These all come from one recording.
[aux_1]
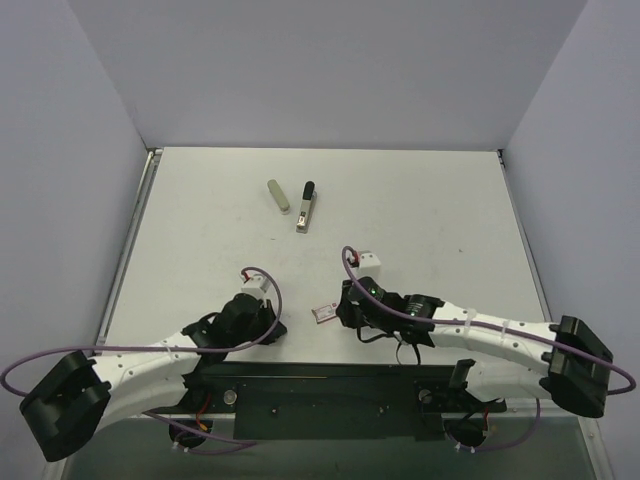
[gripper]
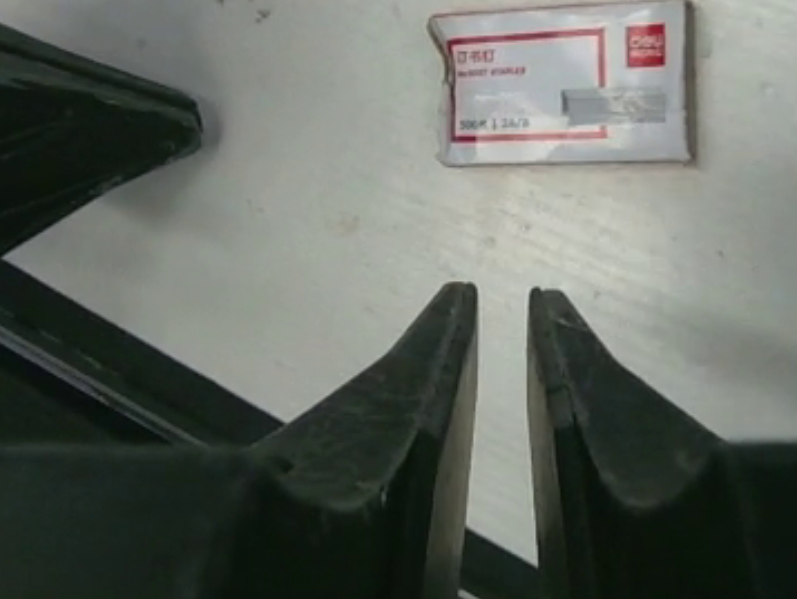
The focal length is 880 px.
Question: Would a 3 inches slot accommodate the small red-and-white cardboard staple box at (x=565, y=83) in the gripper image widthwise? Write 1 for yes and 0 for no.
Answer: 1

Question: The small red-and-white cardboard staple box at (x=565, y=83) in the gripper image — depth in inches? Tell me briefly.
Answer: 9 inches or so.

